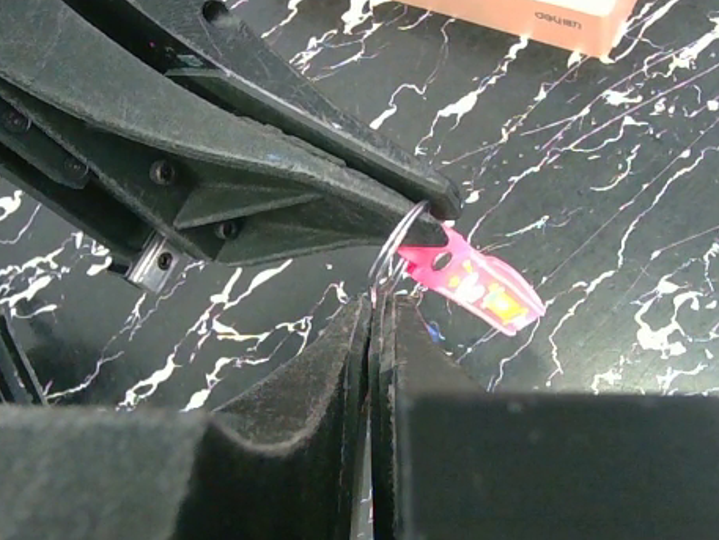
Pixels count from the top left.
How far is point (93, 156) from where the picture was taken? It's 6.3 in away.
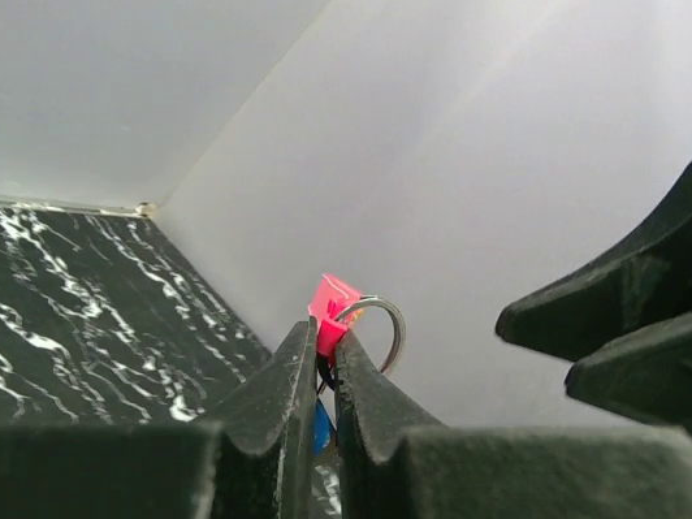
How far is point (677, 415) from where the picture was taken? It's 6.6 in away.
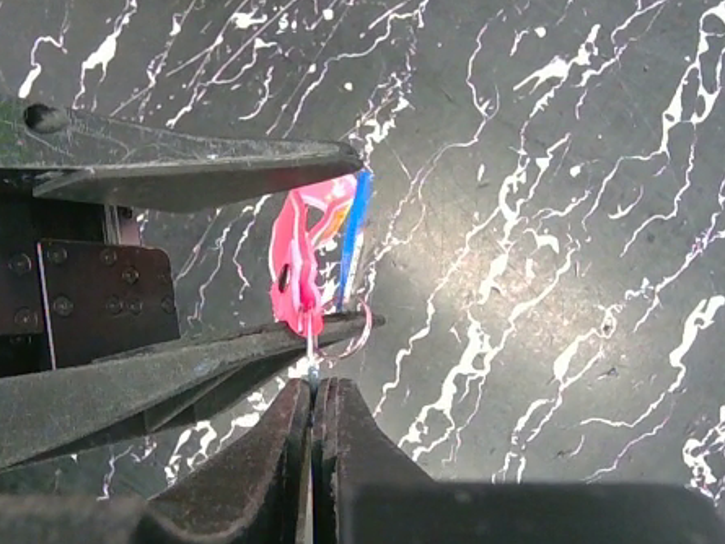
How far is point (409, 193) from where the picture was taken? It's 16.6 in away.
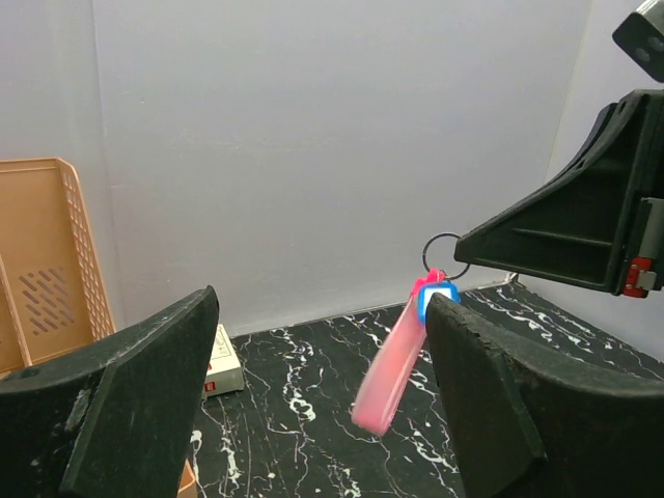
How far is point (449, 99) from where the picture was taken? It's 26.6 in away.
